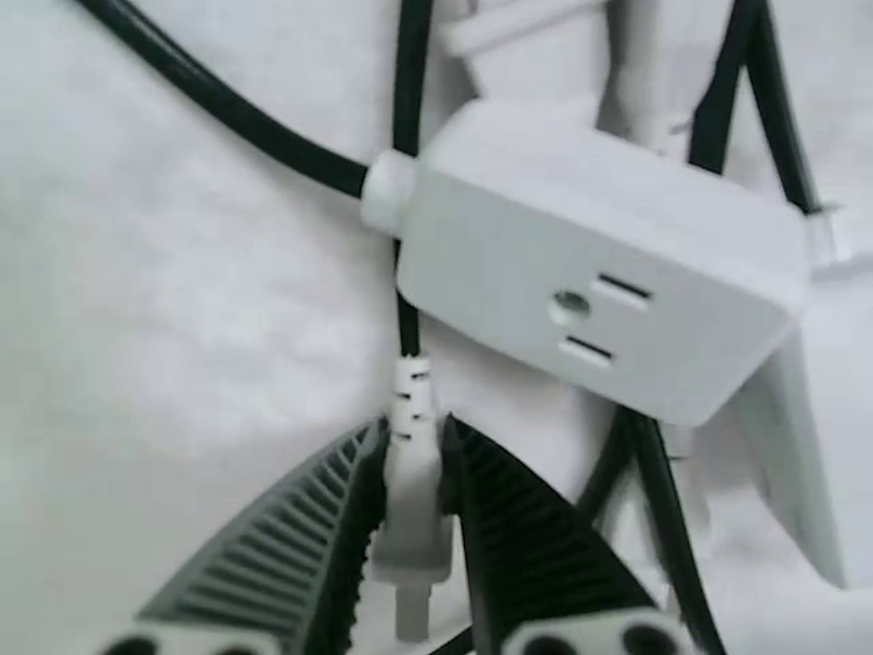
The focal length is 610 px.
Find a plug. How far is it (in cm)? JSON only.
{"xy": [604, 262], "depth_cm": 7.2}
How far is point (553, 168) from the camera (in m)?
0.075
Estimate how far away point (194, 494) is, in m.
0.128
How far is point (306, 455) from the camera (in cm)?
12.3
